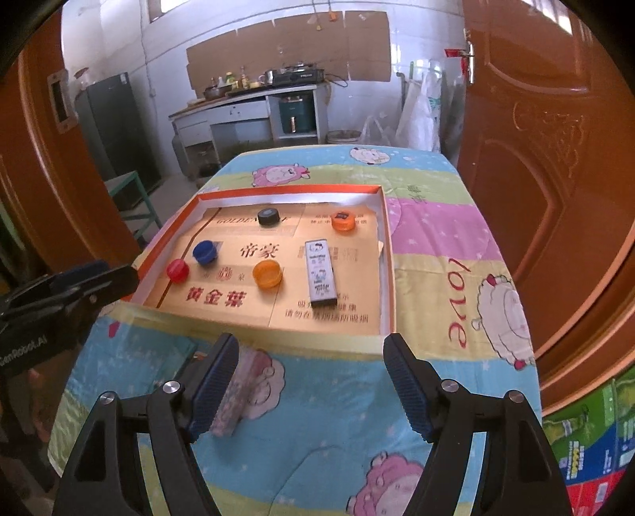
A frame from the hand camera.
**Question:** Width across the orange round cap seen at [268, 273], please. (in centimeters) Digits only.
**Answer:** 3.0

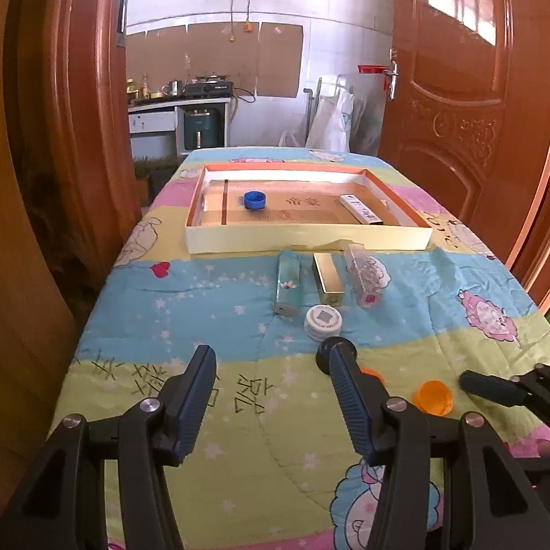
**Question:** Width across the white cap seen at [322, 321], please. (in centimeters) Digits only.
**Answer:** 3.0

